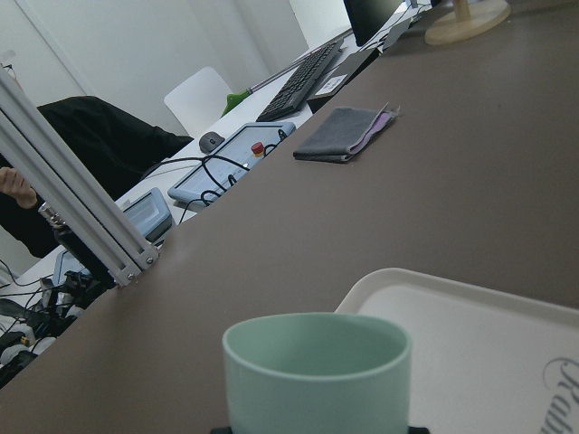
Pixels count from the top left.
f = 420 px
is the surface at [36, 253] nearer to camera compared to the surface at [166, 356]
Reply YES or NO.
NO
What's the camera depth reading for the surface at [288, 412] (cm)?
Around 11.4 centimetres
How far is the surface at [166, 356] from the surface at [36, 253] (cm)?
Around 118.2 centimetres
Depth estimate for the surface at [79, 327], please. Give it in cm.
Around 56.9 centimetres
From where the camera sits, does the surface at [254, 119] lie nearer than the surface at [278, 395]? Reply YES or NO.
NO
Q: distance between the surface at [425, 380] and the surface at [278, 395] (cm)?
Around 21.5 centimetres
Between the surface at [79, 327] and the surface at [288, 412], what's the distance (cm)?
Around 54.5 centimetres
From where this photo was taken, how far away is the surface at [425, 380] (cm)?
Around 29.5 centimetres
